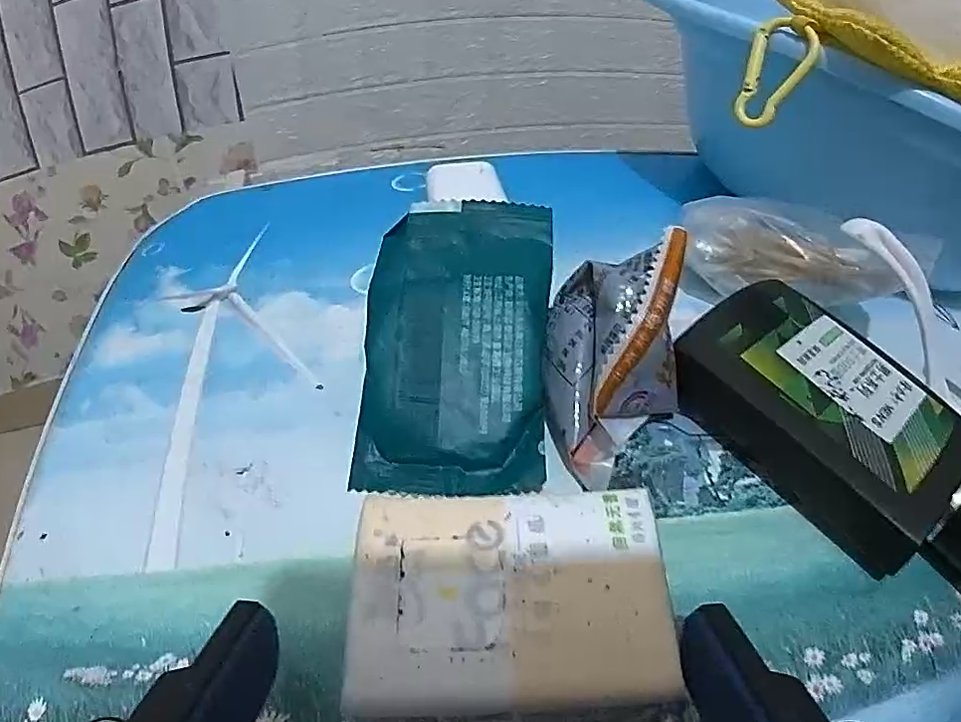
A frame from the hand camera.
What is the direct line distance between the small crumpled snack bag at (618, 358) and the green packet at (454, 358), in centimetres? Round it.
4 centimetres
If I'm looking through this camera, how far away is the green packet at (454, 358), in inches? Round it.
6 inches
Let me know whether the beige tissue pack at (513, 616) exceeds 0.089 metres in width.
nope
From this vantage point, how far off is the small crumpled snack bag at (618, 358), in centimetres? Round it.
14 centimetres
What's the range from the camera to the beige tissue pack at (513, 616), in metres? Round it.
0.11 metres
